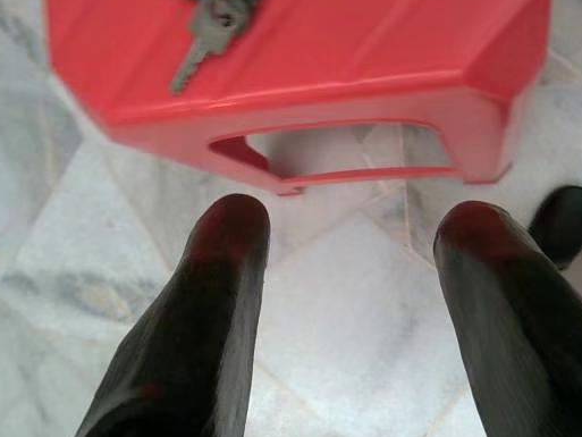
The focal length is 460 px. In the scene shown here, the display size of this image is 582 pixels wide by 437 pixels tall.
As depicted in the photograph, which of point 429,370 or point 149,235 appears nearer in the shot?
point 429,370

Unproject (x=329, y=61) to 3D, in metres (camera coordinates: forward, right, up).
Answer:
(0.204, 0.017, 0.071)

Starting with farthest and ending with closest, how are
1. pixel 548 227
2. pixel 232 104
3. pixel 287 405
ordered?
pixel 287 405 → pixel 548 227 → pixel 232 104

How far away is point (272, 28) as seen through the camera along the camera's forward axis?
0.211 metres

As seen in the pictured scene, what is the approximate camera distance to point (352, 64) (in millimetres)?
201

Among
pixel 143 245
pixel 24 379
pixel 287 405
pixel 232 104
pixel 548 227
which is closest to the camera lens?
pixel 232 104

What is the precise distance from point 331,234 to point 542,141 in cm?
30.9

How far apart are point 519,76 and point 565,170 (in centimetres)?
42.5

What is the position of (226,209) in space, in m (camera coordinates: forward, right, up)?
(0.102, -0.014, 0.002)

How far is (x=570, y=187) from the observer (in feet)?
1.811

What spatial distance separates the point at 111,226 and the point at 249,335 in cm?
78.1

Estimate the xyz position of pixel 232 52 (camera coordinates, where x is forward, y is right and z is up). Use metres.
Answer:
(0.218, -0.028, 0.079)

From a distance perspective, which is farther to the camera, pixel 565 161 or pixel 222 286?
pixel 565 161

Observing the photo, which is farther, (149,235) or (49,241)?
(49,241)

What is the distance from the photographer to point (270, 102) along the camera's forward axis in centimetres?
21.4

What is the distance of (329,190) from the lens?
0.664 m

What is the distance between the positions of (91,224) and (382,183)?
517 millimetres

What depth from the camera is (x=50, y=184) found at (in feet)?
2.799

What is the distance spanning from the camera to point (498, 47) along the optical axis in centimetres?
19.0

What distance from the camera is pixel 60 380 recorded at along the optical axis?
88.0 cm

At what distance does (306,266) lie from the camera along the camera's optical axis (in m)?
0.685

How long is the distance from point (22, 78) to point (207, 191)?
44.3 centimetres
